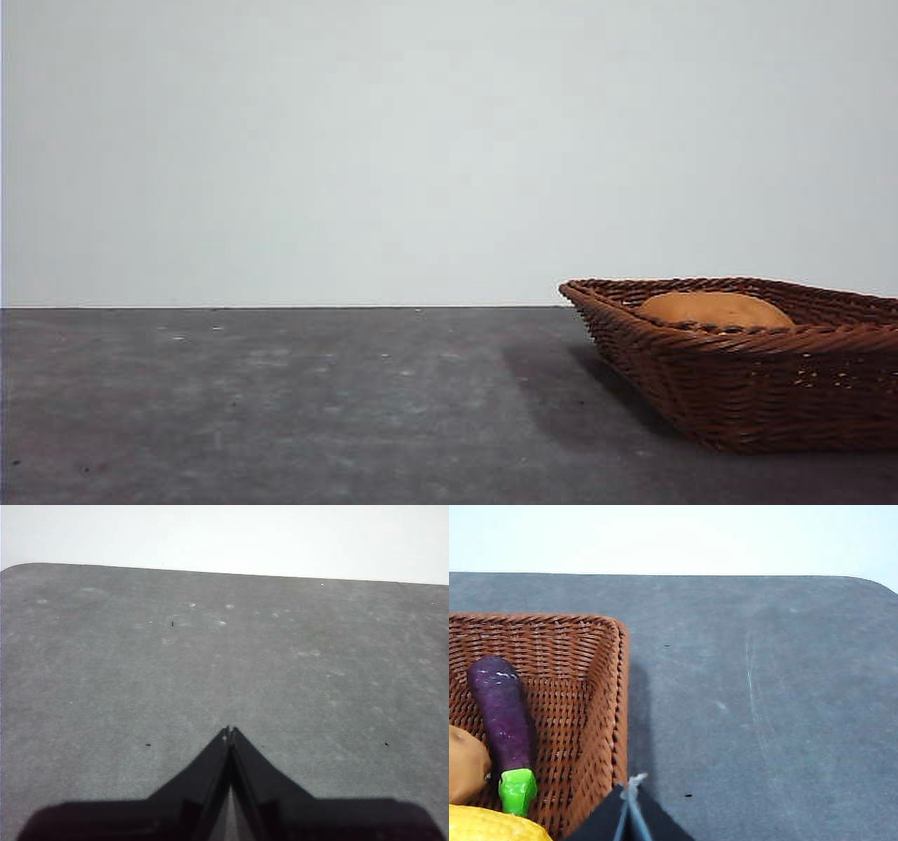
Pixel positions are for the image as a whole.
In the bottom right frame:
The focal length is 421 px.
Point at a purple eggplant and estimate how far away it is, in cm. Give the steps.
Pixel: (504, 717)
Edges: (489, 740), (533, 729)
Span in the image = √((533 - 489)² + (740 - 729)²) = 45 px
Physical span ≈ 3.0 cm
Distance = focal length × physical span / span in the image = 421 × 3.0 / 45 = 28.1 cm
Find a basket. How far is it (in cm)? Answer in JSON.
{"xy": [580, 657], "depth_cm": 39.8}
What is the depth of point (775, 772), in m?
0.317
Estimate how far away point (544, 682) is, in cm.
39.8
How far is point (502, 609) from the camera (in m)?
0.581
